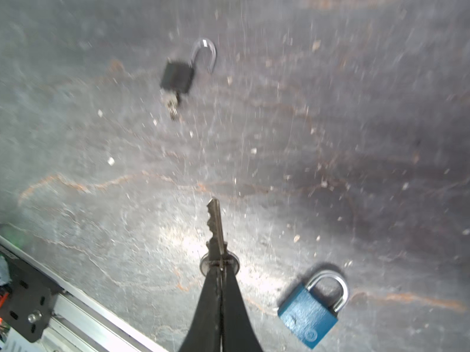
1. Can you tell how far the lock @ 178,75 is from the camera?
I'd estimate 21.8 cm.
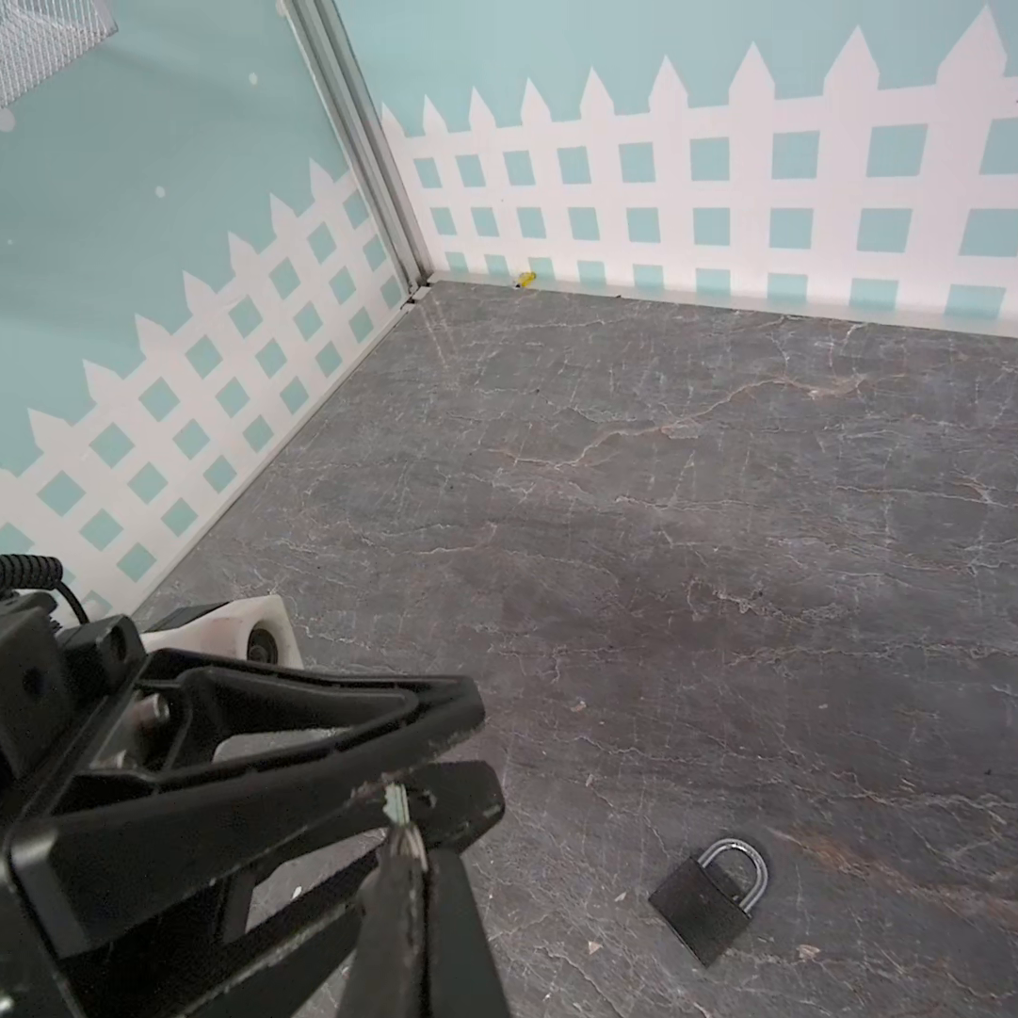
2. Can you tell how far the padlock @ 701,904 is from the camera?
I'd estimate 28.1 cm.
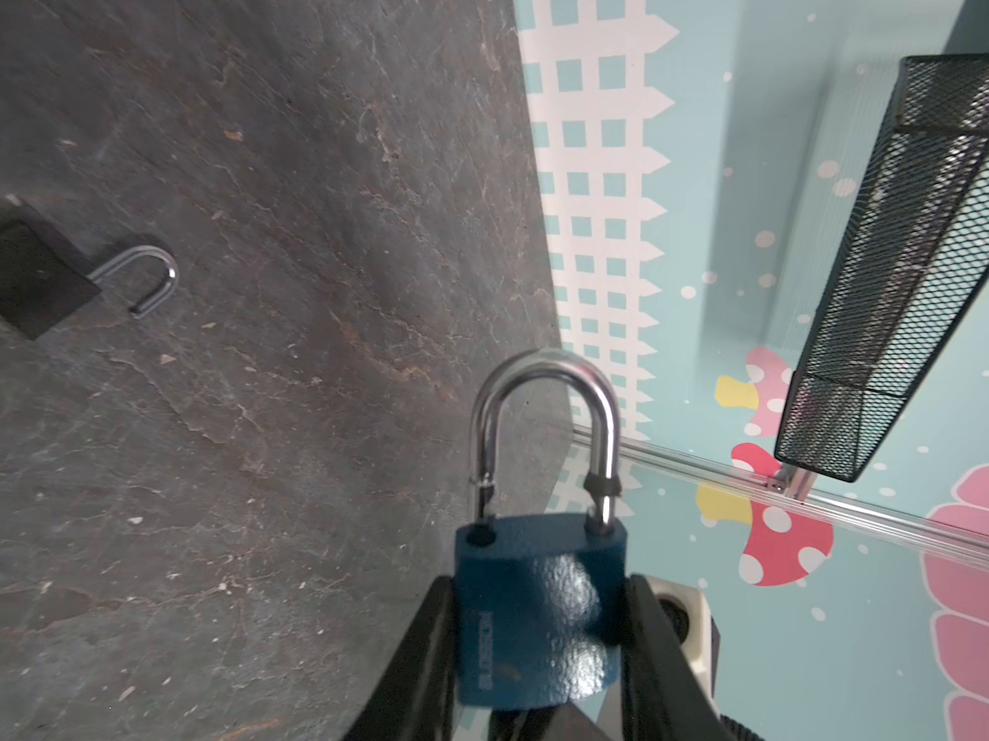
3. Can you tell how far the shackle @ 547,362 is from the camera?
I'd estimate 8.4 cm.
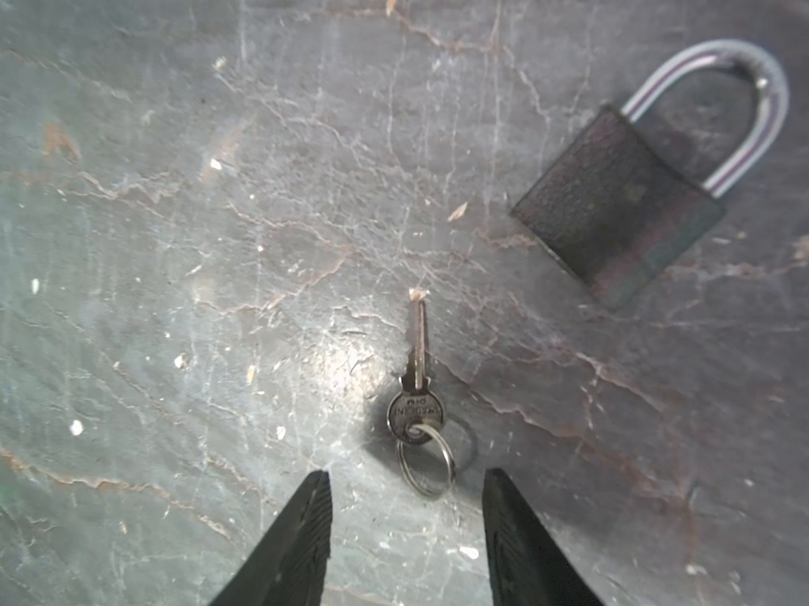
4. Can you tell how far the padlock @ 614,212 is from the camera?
I'd estimate 7.2 cm.
